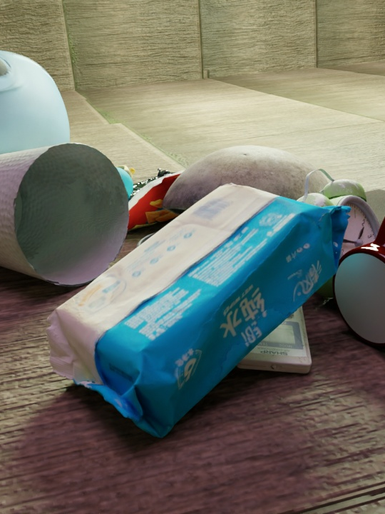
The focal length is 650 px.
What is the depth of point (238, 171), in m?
0.60
